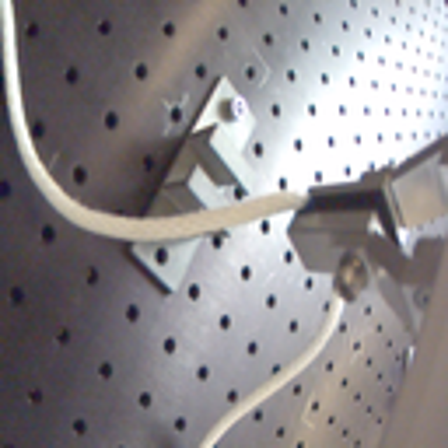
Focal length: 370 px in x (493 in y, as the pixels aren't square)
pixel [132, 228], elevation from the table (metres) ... 0.041
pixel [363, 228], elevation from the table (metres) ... 0.102
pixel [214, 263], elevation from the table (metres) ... 0.000
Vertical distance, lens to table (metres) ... 0.164
